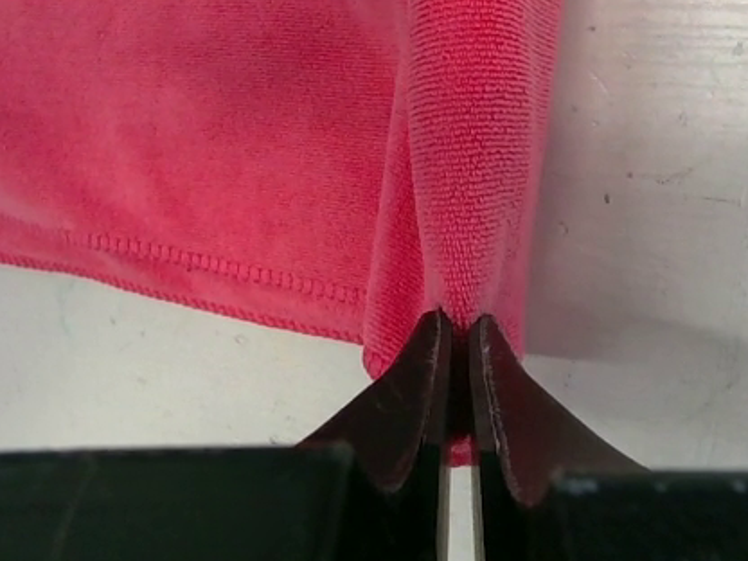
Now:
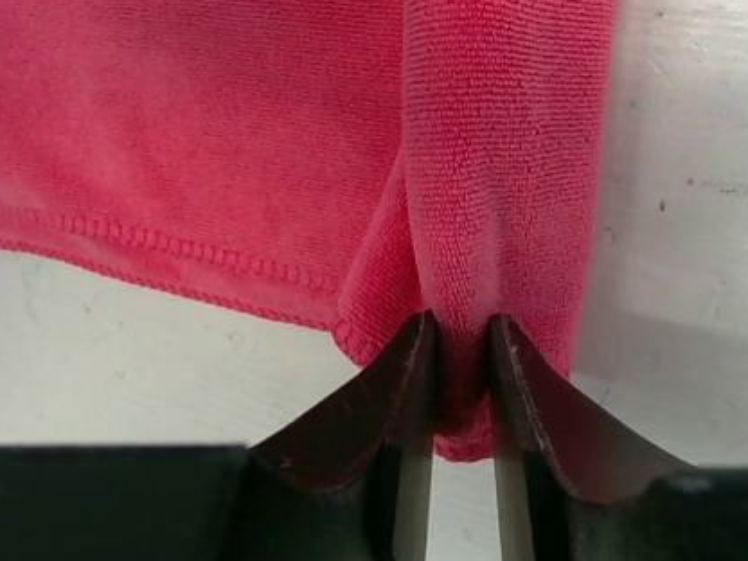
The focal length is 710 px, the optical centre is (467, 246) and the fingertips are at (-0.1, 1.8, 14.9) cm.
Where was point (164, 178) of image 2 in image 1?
[176, 199]
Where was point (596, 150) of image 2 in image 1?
[546, 153]
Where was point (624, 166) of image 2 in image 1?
[571, 164]
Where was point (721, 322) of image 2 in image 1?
[668, 303]
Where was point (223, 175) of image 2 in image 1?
[226, 194]
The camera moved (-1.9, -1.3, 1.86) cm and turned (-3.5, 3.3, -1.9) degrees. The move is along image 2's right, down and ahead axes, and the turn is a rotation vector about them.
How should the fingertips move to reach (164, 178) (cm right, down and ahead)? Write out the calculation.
Same point in image 1: (176, 199)
Lens distortion: small
Without the rotation = (176, 199) rotated by (3.5, -3.3, 1.9) degrees = (127, 143)
Shift in x = 127 − 164 = -37 px
Pixels from centre = 127 − 467 = -340 px
Depth = (focal length × move right − pixels from centre × move ahead) / shift = (710 × (-1.9) − (-340) × 1.86) / (-37) = (-1349 − (-632.4)) / (-37) = -716.6 / (-37) = 19.4 cm
Right of the camera = (x − centre x) × depth / focal length = (164 − 467) × 19.4 / 710 = -8.3 cm
Down from the camera = (y − centre y) × depth / focal length = (178 − 246) × 19.4 / 710 = -1.9 cm
From the fingertips = (right, down, depth) − fingertips = (-8.3, -1.9, 19.4) − (-0.1, 1.8, 14.9) = (-8.2, -3.7, 4.5) cm
Is that point where the fingertips would close? no
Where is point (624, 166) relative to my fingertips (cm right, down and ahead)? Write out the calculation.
Same point in image 1: (571, 164)
Lens distortion: small
Without the rotation = (571, 164) rotated by (3.5, -3.3, 1.9) degrees = (534, 123)
Shift in x = 534 − 624 = -90 px
Pixels from centre = 534 − 467 = 67 px
Depth = (focal length × move right − pixels from centre × move ahead) / shift = (710 × (-1.9) − 67 × 1.86) / (-90) = (-1349 − 124.62) / (-90) = -1473.62 / (-90) = 16.4 cm
Right of the camera = (x − centre x) × depth / focal length = (624 − 467) × 16.4 / 710 = 3.6 cm
Down from the camera = (y − centre y) × depth / focal length = (166 − 246) × 16.4 / 710 = -1.8 cm
From the fingertips = (right, down, depth) − fingertips = (3.6, -1.8, 16.4) − (-0.1, 1.8, 14.9) = (3.7, -3.6, 1.5) cm
Is that point where the fingertips would close? no
